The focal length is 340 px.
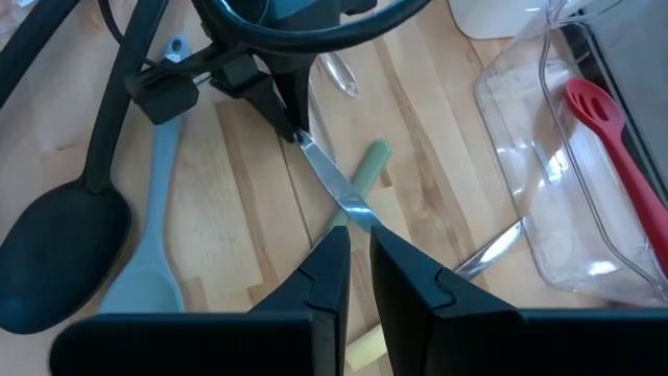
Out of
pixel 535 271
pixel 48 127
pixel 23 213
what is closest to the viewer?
pixel 23 213

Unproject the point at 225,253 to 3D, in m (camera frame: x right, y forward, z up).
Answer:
(-0.082, 0.265, -0.053)

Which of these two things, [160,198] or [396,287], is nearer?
[396,287]

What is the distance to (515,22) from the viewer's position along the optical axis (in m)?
0.335

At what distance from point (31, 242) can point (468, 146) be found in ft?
1.174

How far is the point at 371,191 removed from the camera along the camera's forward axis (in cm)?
30.2

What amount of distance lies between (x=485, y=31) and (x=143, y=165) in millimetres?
351

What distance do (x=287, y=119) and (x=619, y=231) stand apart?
0.359 m

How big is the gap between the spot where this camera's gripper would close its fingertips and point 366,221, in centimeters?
18.3

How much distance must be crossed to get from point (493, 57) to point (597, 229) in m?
0.209

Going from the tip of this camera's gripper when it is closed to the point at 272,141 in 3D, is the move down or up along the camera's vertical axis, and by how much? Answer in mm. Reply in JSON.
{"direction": "up", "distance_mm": 56}

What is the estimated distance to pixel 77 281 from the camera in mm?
219

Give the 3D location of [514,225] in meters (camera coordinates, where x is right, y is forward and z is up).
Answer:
(0.176, 0.326, -0.038)

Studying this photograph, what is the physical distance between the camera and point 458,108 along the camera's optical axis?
0.341m

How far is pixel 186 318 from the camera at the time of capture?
35mm

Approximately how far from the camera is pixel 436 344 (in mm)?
59

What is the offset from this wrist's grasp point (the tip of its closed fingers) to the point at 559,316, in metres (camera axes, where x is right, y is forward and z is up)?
(0.013, -0.075, 0.005)

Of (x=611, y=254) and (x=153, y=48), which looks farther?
(x=153, y=48)

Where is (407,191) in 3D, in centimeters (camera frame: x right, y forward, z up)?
(6.9, 30.9, -0.6)

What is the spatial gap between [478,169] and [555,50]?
0.190 metres

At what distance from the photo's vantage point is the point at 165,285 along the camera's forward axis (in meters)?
0.236

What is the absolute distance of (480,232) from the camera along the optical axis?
0.316m

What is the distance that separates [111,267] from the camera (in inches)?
9.05

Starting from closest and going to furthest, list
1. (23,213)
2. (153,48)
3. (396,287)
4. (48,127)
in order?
(396,287) → (23,213) → (48,127) → (153,48)

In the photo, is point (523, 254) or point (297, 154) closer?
point (297, 154)

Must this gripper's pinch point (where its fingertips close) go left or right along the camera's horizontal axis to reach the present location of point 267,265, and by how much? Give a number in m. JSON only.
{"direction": "left", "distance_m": 0.061}

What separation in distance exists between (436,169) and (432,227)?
0.055m
